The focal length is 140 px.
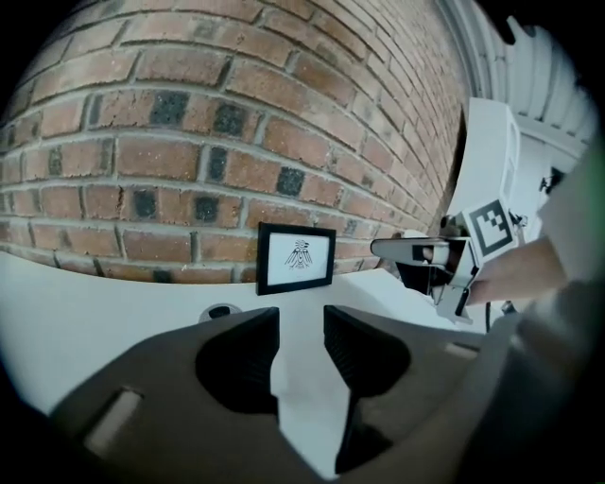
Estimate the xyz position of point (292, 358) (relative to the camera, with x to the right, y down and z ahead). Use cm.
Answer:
(-1.1, 13.7, 13.5)

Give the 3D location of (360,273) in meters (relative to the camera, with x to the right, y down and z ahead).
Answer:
(0.162, 0.096, 0.373)

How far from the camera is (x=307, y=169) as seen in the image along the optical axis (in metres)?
0.21

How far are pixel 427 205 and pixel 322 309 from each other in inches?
28.15

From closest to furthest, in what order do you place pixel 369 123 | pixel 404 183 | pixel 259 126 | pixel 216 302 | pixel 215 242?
pixel 259 126 → pixel 216 302 → pixel 215 242 → pixel 369 123 → pixel 404 183

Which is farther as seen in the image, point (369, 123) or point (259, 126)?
point (369, 123)

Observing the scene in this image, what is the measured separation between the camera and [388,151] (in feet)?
0.89

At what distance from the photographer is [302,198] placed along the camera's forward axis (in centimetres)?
22.9

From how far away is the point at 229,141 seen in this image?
0.465ft

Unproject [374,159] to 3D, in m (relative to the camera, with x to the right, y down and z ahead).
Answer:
(0.155, -0.170, 0.262)

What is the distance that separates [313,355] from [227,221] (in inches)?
8.19

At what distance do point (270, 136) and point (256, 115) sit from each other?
3.2 centimetres

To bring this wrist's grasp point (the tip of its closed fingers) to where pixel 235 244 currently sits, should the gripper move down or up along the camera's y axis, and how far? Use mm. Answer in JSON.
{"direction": "up", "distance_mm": 45}

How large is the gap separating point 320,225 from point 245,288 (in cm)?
17.6

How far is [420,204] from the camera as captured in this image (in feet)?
1.60

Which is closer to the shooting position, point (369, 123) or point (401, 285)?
point (369, 123)

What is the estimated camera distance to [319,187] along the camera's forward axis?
23.3 centimetres

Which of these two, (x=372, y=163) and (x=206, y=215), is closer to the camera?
(x=206, y=215)

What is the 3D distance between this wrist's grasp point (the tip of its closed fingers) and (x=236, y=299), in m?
0.13

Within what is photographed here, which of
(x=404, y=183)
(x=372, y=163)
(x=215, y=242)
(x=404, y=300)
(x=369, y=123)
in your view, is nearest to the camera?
(x=215, y=242)

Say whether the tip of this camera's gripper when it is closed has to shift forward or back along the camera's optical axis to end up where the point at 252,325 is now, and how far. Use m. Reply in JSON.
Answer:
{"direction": "back", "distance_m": 0.048}

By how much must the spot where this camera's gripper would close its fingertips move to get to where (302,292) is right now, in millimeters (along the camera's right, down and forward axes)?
(-6, 43, 136)

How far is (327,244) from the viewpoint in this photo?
0.28m

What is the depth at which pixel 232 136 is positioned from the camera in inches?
5.54

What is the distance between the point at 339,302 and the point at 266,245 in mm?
168

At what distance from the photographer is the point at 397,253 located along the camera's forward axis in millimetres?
167
